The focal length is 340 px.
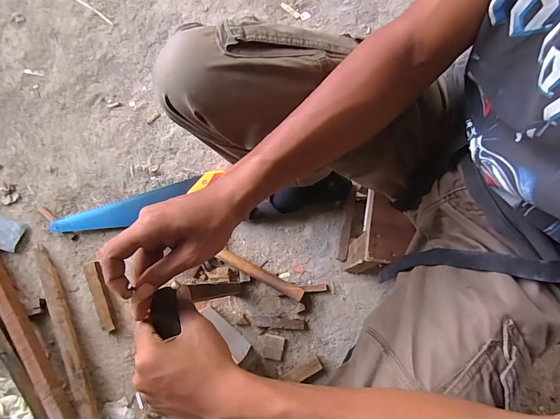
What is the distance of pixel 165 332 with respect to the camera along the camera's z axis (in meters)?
0.34

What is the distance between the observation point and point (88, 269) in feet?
2.42

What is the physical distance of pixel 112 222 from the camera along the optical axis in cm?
77.3

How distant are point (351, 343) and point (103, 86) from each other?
0.85m

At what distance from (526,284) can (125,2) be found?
107.3cm

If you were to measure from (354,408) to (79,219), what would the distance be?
723 mm

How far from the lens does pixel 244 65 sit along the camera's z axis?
0.35 meters

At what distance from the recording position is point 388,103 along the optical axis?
34.8 cm

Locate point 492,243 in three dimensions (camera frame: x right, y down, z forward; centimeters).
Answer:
(25.0, 4.0, 40.5)

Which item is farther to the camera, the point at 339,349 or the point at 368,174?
the point at 339,349

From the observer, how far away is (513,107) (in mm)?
295

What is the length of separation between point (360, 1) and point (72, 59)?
2.472 feet

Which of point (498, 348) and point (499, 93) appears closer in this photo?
point (499, 93)

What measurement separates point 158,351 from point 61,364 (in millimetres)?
598

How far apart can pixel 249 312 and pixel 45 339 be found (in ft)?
1.42

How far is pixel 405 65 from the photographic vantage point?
0.33 m

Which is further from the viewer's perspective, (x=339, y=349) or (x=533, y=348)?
(x=339, y=349)

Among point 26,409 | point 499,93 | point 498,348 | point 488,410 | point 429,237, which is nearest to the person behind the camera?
point 488,410

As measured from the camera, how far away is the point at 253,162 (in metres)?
0.33

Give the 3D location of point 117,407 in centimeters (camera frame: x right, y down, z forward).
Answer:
(-33.2, 40.5, 70.4)

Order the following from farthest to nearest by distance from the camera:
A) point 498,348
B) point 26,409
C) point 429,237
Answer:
point 26,409
point 429,237
point 498,348

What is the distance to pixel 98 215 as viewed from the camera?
77.1 centimetres

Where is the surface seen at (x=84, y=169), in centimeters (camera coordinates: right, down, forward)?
(-46.1, -9.4, 81.3)
